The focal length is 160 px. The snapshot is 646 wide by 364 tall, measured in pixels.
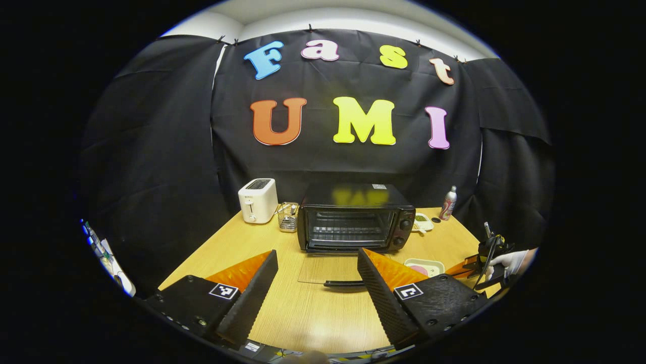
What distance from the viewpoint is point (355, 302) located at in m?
0.270

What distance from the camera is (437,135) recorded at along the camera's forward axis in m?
0.683

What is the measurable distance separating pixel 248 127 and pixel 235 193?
1.428ft

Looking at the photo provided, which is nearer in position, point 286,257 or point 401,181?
point 286,257

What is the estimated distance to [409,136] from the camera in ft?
2.358

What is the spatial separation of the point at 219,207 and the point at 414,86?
139.3 cm

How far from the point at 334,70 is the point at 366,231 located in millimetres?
887

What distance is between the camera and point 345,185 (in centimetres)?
56.5

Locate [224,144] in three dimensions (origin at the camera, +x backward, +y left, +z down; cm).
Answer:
(-74.5, 53.2, -25.9)

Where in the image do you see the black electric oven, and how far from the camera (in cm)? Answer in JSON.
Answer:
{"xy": [356, 217], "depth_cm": 58.0}

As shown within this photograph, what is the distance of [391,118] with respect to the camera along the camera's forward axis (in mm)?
706

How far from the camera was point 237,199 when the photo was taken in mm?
856

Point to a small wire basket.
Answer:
(288,216)

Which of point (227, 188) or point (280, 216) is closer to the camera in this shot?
point (280, 216)

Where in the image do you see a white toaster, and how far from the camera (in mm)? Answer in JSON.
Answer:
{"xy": [258, 200], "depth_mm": 565}

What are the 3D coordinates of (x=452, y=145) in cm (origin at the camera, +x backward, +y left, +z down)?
(-68.7, -78.0, -27.2)

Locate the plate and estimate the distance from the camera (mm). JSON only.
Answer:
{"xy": [424, 266], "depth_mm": 343}

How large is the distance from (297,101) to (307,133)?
201 millimetres

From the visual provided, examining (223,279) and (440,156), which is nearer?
(223,279)

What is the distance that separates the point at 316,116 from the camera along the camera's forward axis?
0.725 m

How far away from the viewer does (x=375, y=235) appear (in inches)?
18.62
